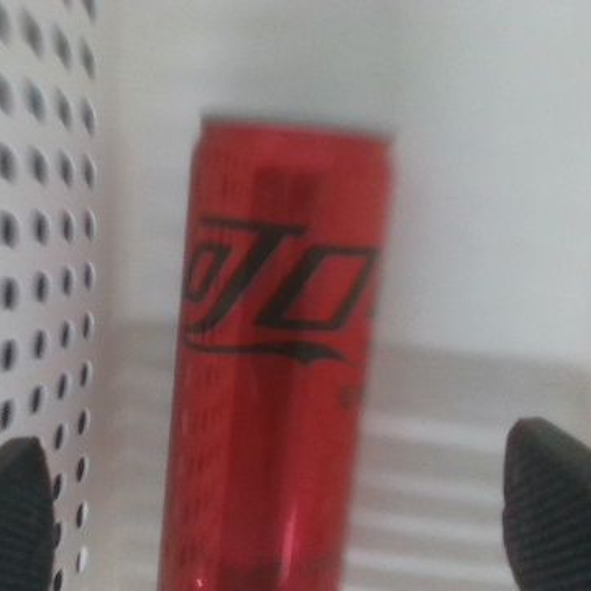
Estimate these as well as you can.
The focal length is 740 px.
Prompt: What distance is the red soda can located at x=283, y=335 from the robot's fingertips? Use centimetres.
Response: I'd put it at 7.0 centimetres.

